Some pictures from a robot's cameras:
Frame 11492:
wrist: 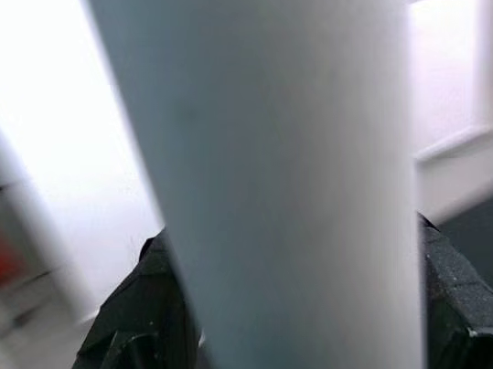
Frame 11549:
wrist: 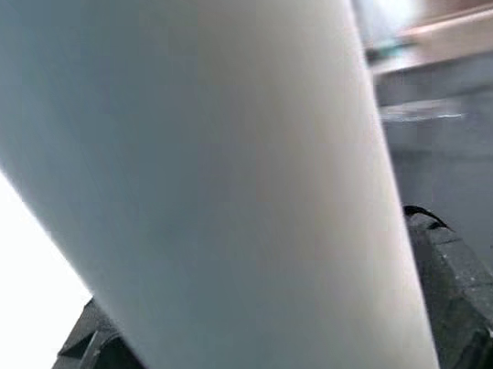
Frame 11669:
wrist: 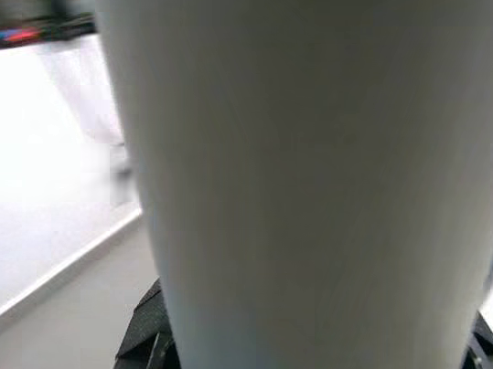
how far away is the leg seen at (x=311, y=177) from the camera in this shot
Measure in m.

0.050 meters

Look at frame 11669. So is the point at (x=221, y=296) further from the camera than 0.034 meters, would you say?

yes

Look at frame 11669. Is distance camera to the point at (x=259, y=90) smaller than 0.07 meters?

yes

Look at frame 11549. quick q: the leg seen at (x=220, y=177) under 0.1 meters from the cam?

yes

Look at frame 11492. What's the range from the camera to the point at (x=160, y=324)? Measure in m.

0.062 meters

